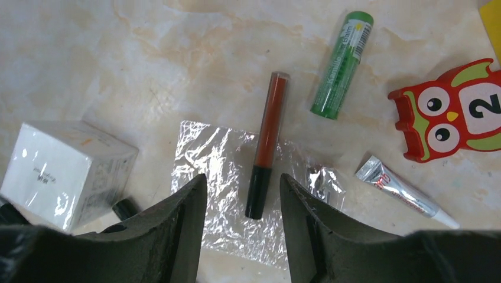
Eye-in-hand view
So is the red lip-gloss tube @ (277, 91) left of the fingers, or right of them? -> right
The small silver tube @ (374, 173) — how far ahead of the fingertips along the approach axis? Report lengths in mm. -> about 15 mm
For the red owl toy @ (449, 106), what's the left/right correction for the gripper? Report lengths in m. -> right: 0.123 m
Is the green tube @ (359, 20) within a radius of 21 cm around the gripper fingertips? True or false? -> true
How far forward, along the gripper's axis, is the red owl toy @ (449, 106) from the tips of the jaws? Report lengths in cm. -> about 3.4 cm
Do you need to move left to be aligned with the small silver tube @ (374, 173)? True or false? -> false
